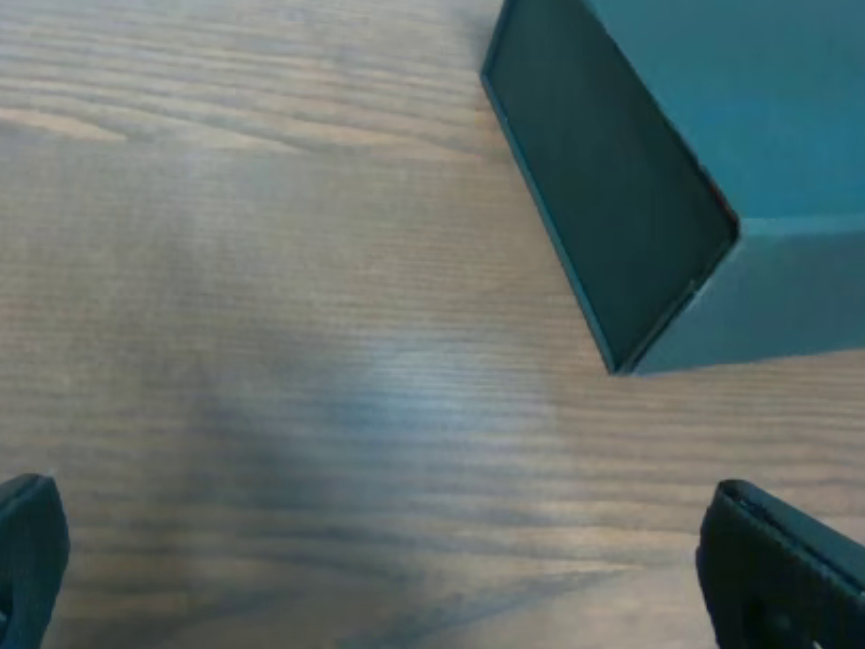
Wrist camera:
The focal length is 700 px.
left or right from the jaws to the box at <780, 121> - Right
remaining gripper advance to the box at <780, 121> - 6.2 inches
